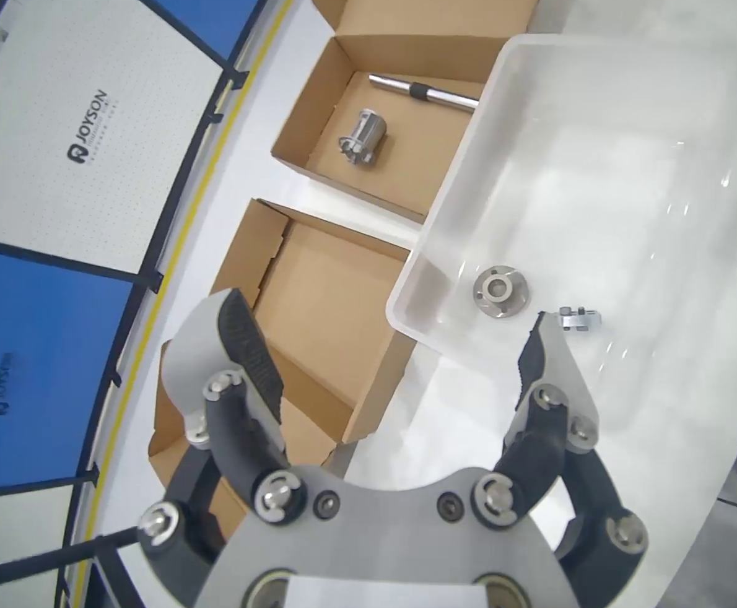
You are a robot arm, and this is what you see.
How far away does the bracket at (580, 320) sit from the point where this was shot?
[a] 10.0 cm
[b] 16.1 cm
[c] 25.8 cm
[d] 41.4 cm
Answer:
[c]
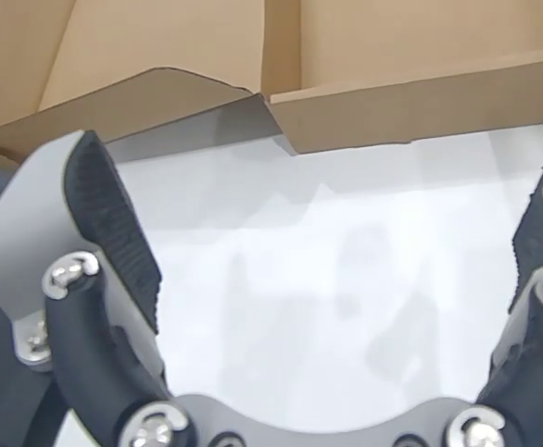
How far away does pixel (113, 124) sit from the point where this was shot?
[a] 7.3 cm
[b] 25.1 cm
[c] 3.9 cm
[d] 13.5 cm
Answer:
[b]
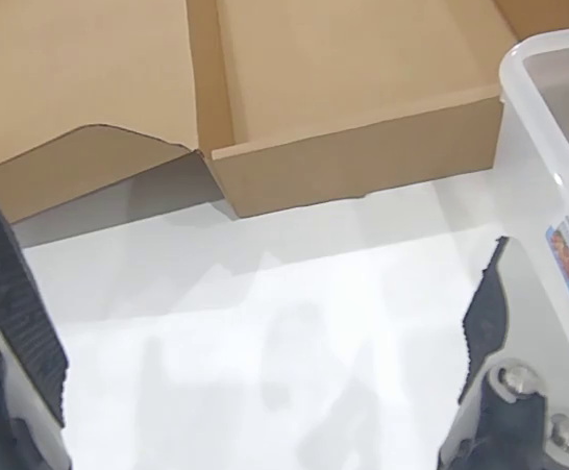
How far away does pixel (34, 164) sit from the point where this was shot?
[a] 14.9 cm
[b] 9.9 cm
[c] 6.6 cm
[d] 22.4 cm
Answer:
[d]
